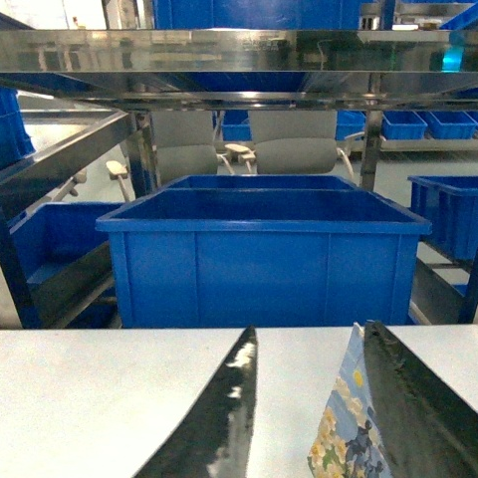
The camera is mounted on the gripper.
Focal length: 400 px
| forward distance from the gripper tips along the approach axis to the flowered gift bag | 0.109 m |
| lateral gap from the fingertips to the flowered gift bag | Right by 0.044 m |
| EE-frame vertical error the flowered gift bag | Down by 0.219 m |
